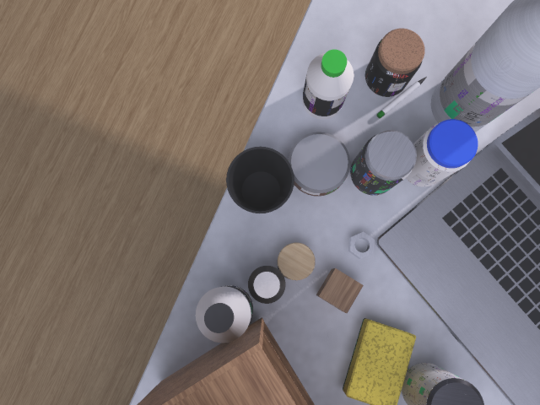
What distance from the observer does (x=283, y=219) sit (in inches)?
29.65

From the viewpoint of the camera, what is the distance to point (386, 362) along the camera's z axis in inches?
27.19

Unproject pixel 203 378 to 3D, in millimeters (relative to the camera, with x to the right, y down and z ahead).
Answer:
(-54, 143, 438)

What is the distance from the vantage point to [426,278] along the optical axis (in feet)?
2.40

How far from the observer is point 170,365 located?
725mm

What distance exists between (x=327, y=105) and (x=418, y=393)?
376 millimetres

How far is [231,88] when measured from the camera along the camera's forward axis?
4.972 feet

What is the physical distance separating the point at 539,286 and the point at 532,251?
0.05 metres

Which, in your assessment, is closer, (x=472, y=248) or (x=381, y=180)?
(x=381, y=180)

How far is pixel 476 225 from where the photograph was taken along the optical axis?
742 millimetres

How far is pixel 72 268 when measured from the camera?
1443 mm

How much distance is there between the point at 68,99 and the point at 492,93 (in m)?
1.22

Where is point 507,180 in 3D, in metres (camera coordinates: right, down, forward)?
(0.331, -0.031, 0.751)

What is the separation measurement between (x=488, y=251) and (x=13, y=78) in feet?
4.43

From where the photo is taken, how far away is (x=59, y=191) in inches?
57.94

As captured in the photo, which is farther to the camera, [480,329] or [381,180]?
[480,329]

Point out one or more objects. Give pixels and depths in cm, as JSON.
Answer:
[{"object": "jar", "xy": [395, 62], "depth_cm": 68.3}, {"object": "block", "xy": [339, 290], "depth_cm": 69.8}]

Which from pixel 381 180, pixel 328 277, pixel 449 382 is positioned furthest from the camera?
pixel 328 277
